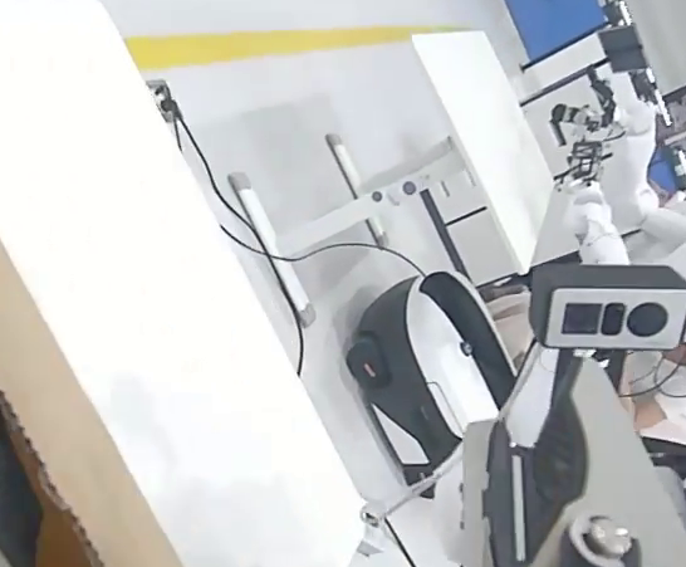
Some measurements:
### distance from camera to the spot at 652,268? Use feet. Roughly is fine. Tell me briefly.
Maybe 1 ft.

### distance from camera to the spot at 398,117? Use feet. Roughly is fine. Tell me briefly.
Maybe 10 ft.

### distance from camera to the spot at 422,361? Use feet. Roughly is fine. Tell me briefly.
Maybe 6 ft.

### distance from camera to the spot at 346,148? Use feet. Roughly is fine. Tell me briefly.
Maybe 8 ft.

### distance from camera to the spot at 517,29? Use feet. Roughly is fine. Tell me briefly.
Maybe 20 ft.

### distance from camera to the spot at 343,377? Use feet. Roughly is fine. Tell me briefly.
Maybe 6 ft.

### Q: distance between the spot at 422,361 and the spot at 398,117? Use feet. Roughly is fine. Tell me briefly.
About 5 ft apart.

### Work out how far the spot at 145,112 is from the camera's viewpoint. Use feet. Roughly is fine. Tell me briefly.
2 ft, roughly.

